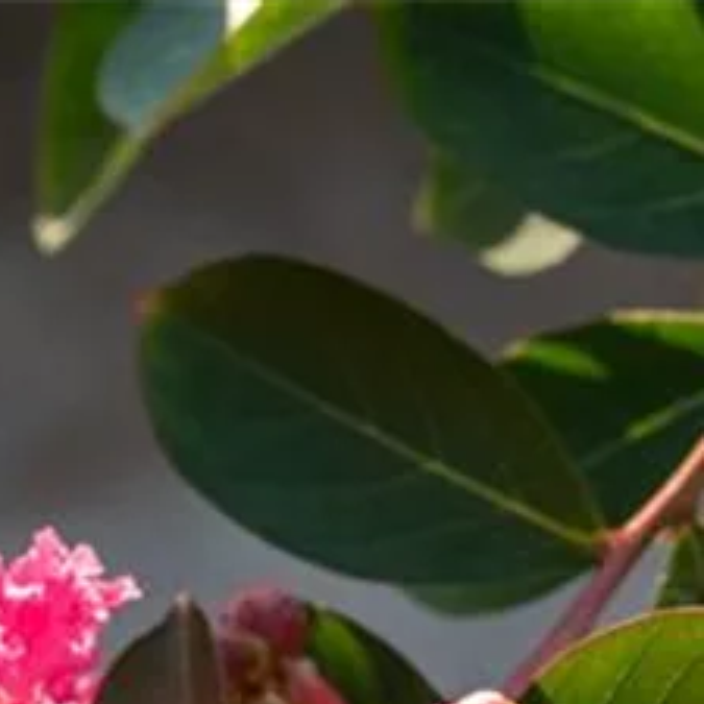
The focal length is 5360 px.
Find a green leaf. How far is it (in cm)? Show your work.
Position in the image: (361, 436)
Opposite edges: (145, 308), (589, 564)
Size in the image = √((589 - 145)² + (564 - 308)²) = 513 px
Actual size ≈ 5.7 cm
Depth = focal length × actual size / size in the image = 5360 × 5.7 / 513 = 59.6 cm
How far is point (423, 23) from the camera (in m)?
0.589
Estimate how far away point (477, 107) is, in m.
0.589
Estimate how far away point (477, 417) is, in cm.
59.0
